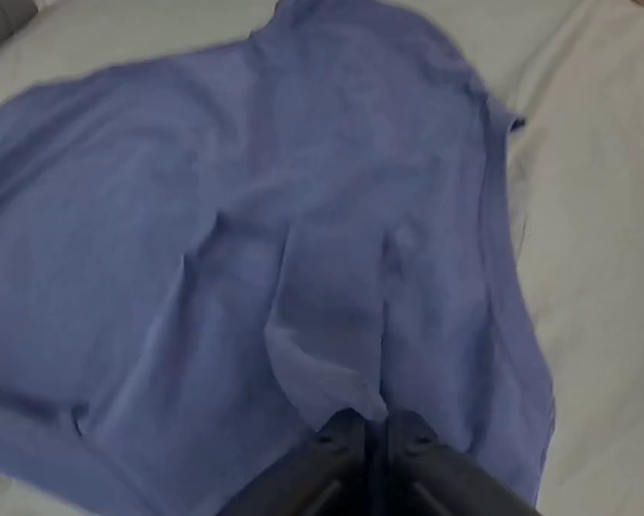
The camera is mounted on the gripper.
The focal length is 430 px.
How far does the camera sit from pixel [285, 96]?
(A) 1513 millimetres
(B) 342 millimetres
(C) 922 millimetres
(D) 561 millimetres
B
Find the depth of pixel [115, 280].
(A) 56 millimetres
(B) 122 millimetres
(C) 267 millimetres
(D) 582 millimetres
C
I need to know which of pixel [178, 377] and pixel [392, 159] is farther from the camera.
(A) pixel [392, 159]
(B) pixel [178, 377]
A
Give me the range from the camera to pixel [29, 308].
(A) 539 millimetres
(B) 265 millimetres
B
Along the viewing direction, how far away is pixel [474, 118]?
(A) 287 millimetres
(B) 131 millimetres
A
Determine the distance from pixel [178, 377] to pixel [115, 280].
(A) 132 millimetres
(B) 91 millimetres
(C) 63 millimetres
B
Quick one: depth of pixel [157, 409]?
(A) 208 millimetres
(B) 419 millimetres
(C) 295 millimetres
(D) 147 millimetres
A
